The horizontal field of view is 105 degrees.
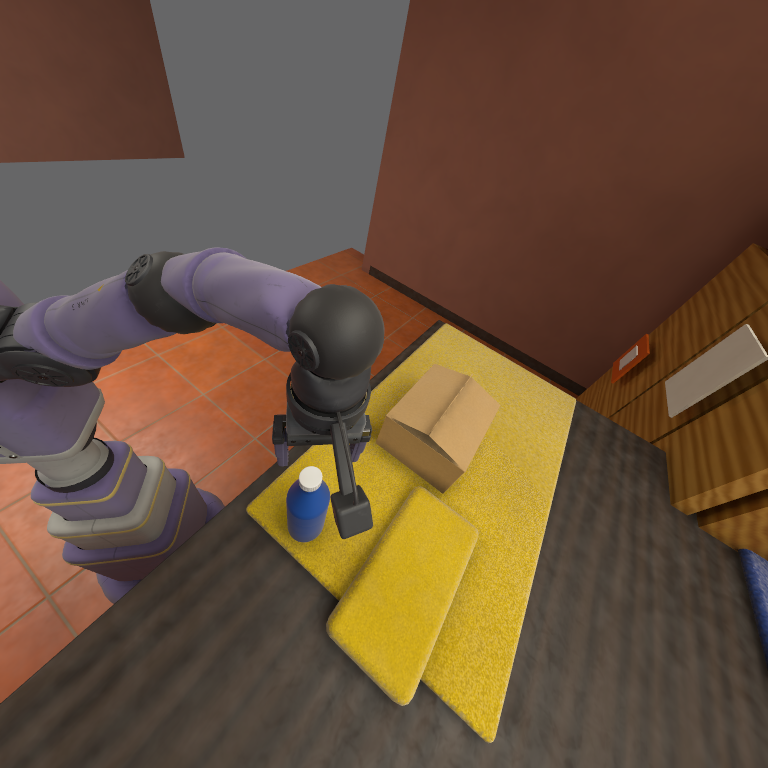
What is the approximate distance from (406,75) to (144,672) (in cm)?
314.6

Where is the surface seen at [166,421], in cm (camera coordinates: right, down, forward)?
(-119.1, 20.5, 160.3)

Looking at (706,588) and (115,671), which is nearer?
(115,671)

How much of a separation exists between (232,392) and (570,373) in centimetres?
265.4

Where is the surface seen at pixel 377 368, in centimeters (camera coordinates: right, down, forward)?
(-5.0, -11.9, 224.7)

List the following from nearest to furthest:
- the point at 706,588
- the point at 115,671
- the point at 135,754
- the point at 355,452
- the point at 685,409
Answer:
1. the point at 355,452
2. the point at 135,754
3. the point at 115,671
4. the point at 706,588
5. the point at 685,409

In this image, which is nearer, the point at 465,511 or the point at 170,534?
the point at 465,511

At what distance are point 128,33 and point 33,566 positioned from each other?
5137 millimetres

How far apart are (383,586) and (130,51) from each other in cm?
563.2

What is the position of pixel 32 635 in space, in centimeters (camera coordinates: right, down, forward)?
(-120.8, 86.4, 100.6)

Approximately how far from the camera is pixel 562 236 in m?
2.064

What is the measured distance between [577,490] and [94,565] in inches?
55.05

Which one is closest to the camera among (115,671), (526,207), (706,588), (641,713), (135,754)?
(135,754)

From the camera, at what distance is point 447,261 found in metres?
2.618

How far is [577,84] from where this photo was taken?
1.663 meters

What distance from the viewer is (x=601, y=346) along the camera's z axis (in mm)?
2289

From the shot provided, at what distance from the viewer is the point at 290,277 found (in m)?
0.216

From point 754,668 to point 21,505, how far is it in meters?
2.430

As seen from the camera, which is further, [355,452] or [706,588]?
[706,588]

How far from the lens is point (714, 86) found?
142.6 cm

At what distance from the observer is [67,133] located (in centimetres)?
321.0

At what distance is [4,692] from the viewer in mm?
918

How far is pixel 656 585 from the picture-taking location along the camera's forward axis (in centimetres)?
73.9
